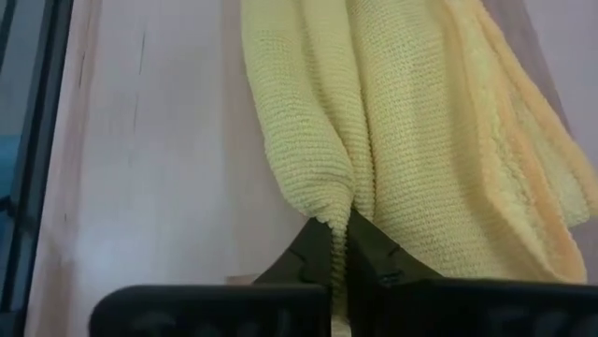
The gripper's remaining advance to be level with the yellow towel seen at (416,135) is 0.007 m.
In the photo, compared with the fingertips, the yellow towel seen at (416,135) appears higher.
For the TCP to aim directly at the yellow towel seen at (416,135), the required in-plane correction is 0.030 m right and 0.030 m up.
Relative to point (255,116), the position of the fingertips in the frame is lower.
